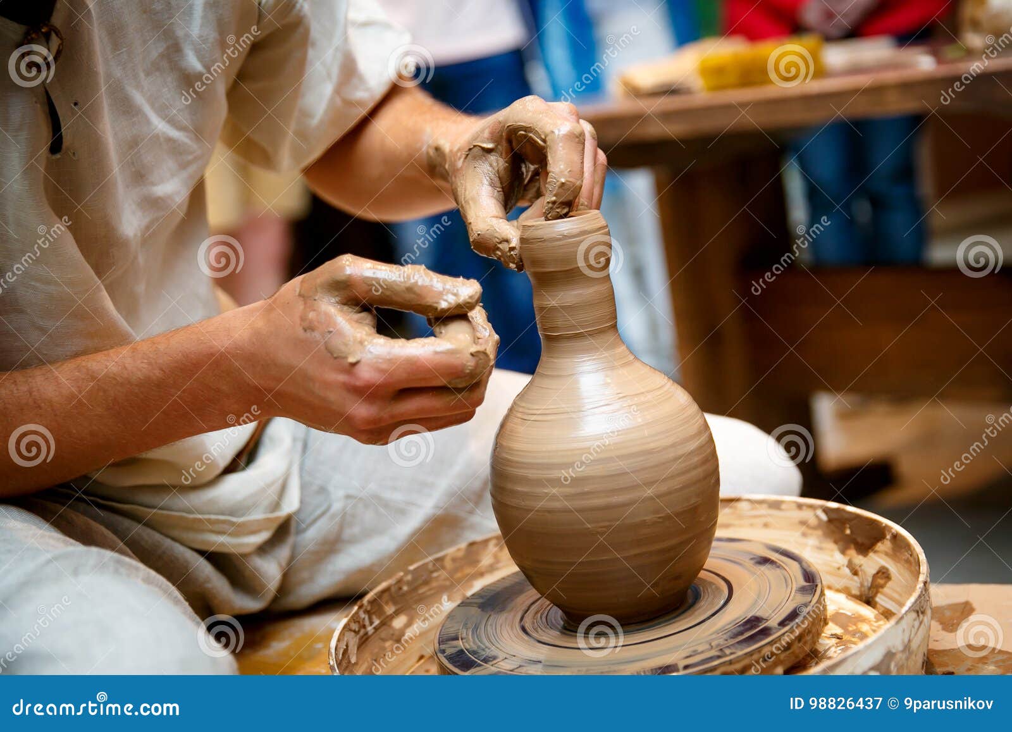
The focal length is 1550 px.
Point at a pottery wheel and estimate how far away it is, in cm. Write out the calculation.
Pixel: (682, 640)
Endpoints: (436, 646), (825, 603)
Apparent size = √((825 - 436)² + (646 - 603)²) = 391 px
Physical size ≈ 24.4 cm
Distance = focal length · physical size / apparent size = 1550 · 24.4 / 391 = 96.7 cm
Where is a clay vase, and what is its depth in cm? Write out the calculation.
Pixel: (598, 448)
Endpoints: (561, 220), (629, 620)
Apparent size = √((629 - 561)² + (620 - 220)²) = 406 px
Physical size ≈ 25.4 cm
Distance = focal length · physical size / apparent size = 1550 · 25.4 / 406 = 97.0 cm
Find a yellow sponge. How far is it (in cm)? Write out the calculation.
Pixel: (763, 64)
Endpoints: (699, 73), (821, 55)
Apparent size = √((821 - 699)² + (73 - 55)²) = 123 px
Physical size ≈ 13.6 cm
Distance = focal length · physical size / apparent size = 1550 · 13.6 / 123 = 171.4 cm
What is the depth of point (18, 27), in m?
1.021
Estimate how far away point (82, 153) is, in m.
1.079
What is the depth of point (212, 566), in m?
1.141
